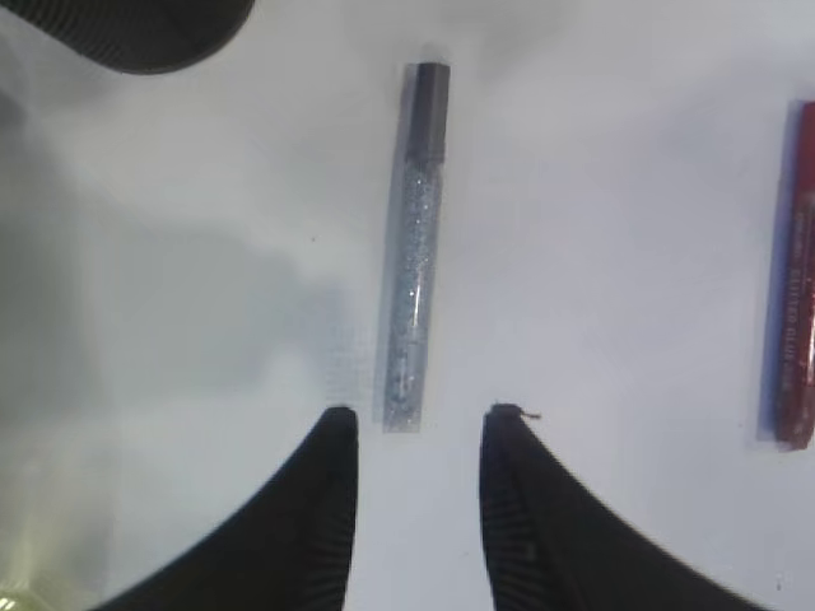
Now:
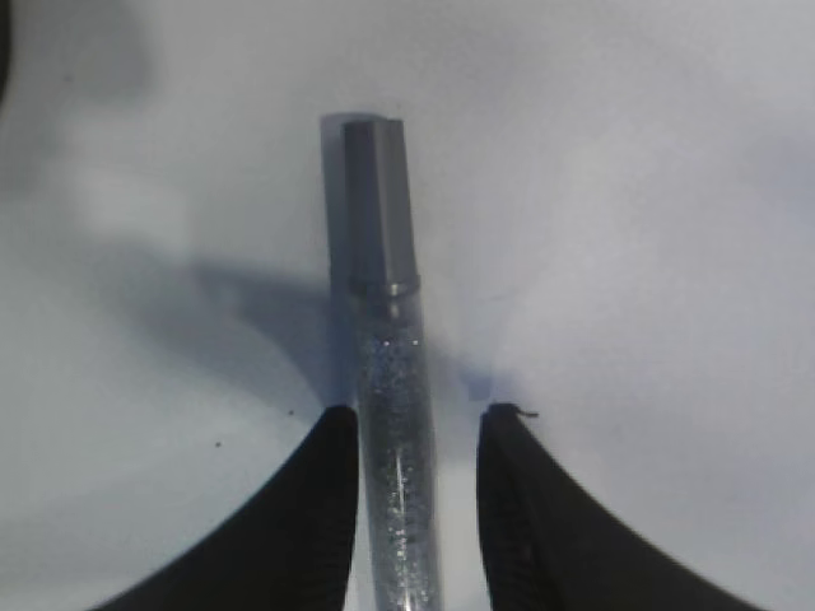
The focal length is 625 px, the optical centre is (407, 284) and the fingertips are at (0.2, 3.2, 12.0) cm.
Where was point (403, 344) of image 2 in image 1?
[431, 187]
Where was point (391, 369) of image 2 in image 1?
[422, 200]
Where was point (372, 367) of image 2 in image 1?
[412, 196]
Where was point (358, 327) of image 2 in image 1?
[407, 176]
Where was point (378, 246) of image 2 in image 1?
[426, 130]
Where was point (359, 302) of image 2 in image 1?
[410, 162]
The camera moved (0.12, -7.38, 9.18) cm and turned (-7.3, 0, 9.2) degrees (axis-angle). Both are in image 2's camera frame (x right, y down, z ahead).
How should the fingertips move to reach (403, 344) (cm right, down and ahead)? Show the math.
Same point in image 1: (431, 187)
Lens distortion: small
With the camera's turn undone = (431, 187) rotated by (7.3, 0, -9.2) degrees = (409, 101)
Disparity in y = 101 - 344 = -243 px
Pixels from centre = 101 - 284 = -183 px
Depth = (focal length * move down - pixels from centre * move ahead) / disparity = (625 * (-7.38) - (-183) * 9.18) / (-243) = (-4612.5 - (-1679.94)) / (-243) = -2932.56 / (-243) = 12.1 cm
Right of the camera = (x - centre x) * depth / focal length = (403 - 407) * 12.1 / 625 = -0.1 cm
Down from the camera = (y - centre y) * depth / focal length = (344 - 284) * 12.1 / 625 = 1.2 cm
From the fingertips = (right, down, depth) - fingertips = (-0.1, 1.2, 12.1) - (0.2, 3.2, 12.0) = (-0.3, -2.0, 0.1) cm
Would closing now pinch that exact spot? no
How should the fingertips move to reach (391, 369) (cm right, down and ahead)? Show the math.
Same point in image 1: (422, 200)
Lens distortion: small
With the camera's turn undone = (422, 200) rotated by (7.3, 0, -9.2) degrees = (402, 116)
Disparity in y = 116 - 369 = -253 px
Pixels from centre = 116 - 284 = -168 px
Depth = (focal length * move down - pixels from centre * move ahead) / disparity = (625 * (-7.38) - (-168) * 9.18) / (-253) = (-4612.5 - (-1542.24)) / (-253) = -3070.26 / (-253) = 12.1 cm
Right of the camera = (x - centre x) * depth / focal length = (391 - 407) * 12.1 / 625 = -0.3 cm
Down from the camera = (y - centre y) * depth / focal length = (369 - 284) * 12.1 / 625 = 1.6 cm
From the fingertips = (right, down, depth) - fingertips = (-0.3, 1.6, 12.1) - (0.2, 3.2, 12.0) = (-0.5, -1.6, 0.1) cm
Would closing now pinch that exact spot? maybe
